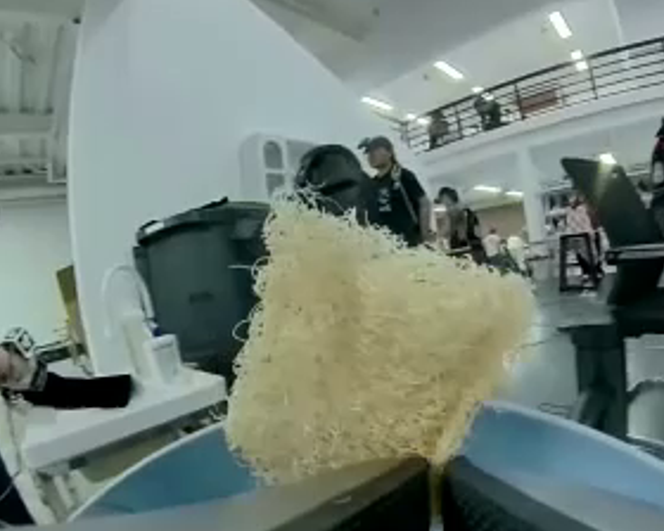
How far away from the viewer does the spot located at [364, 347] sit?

0.4 feet

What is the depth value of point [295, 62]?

11.0 feet

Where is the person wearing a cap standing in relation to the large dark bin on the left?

The person is standing to the right of the bin, in the background.

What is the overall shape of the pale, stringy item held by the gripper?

Roughly a rectangular block

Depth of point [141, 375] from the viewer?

3.7 feet

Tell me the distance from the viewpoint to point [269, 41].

10.4 feet

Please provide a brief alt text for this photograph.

Gripper lifting a tangled, cream-coloured bundle indoors

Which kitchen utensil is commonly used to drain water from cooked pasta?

A colander

